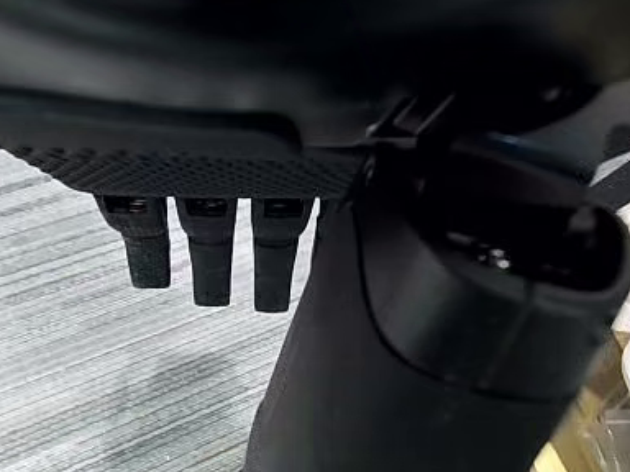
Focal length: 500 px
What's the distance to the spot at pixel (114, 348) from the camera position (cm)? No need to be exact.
About 54 centimetres

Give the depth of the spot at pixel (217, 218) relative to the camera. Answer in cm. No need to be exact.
About 13 centimetres

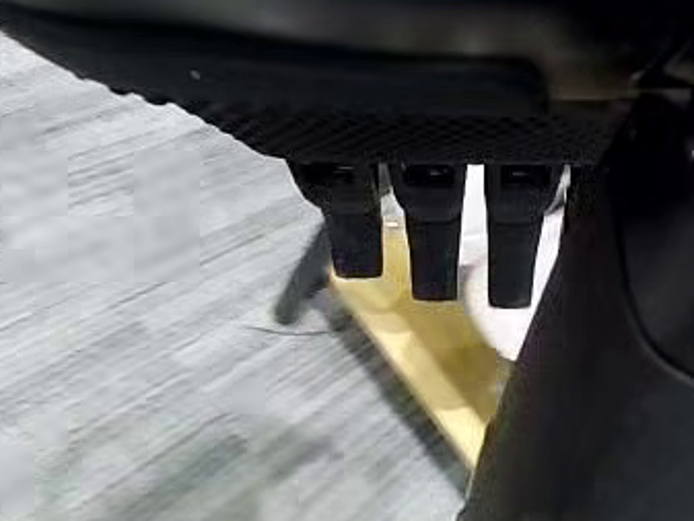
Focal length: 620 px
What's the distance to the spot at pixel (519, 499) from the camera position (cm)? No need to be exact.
About 8 centimetres

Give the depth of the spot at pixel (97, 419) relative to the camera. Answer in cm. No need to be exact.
About 62 centimetres

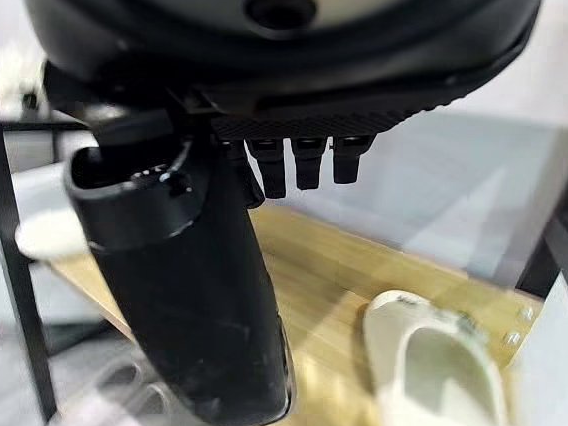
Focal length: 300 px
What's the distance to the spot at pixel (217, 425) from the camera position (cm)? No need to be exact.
About 8 centimetres

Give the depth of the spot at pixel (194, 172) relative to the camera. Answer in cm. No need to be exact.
About 5 centimetres

